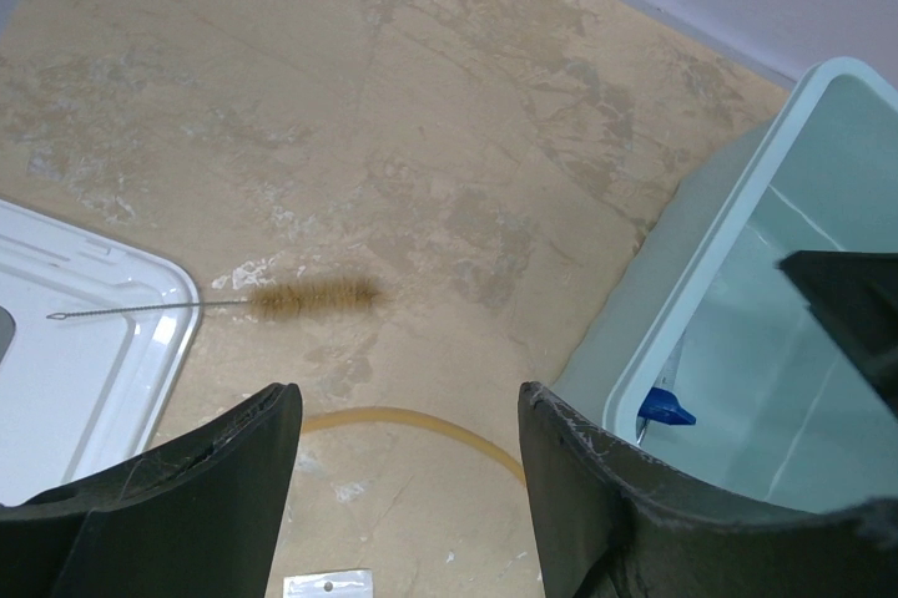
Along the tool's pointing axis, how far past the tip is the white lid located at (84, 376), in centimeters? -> 10.8 cm.
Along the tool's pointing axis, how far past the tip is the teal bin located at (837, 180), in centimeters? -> 24.4 cm.
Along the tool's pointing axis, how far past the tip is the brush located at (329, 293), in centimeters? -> 18.1 cm.
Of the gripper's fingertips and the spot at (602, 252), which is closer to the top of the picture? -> The spot at (602, 252) is closer to the top edge than the gripper's fingertips.
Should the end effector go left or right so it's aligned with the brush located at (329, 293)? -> Looks like left.
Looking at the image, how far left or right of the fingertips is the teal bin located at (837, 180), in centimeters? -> 29.9 cm right, more or less.
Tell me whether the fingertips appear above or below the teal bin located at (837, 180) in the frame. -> The fingertips appear below the teal bin located at (837, 180) in the frame.
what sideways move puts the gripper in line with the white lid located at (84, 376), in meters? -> About 0.211 m left, I think.
